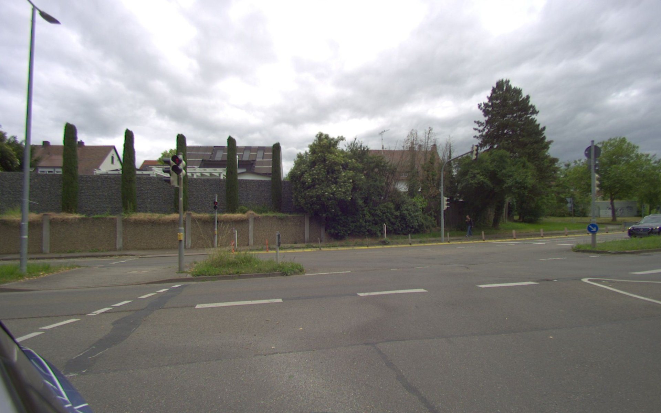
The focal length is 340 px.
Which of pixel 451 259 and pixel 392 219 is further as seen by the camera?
pixel 392 219

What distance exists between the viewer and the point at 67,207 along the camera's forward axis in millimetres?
22667

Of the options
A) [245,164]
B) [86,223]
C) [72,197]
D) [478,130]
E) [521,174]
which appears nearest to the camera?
[86,223]

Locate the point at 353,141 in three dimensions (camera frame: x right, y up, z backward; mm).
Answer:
(2193, 4865, -26913)

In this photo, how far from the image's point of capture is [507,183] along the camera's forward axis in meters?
29.1

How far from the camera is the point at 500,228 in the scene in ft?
118

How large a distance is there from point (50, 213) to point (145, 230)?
7.49m

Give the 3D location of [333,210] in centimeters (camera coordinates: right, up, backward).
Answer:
(59, -39, -2457)

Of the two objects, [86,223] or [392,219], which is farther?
[392,219]

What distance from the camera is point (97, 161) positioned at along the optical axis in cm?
5053

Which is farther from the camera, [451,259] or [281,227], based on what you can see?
[281,227]

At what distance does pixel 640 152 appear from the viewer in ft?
179

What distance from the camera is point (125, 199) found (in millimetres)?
23347

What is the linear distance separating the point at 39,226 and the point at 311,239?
666 inches

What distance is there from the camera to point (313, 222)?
25.5 m

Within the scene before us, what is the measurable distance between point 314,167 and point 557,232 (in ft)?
83.4

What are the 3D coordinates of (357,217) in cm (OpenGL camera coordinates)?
(242, -88, -2599)

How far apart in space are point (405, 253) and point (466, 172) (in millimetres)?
17846

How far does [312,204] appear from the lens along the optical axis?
24.8 meters

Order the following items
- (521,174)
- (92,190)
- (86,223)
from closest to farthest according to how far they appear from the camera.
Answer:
(86,223) → (92,190) → (521,174)

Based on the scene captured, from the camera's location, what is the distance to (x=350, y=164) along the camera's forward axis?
2491 centimetres

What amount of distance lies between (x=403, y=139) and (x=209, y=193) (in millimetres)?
17868

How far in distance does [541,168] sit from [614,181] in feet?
92.1
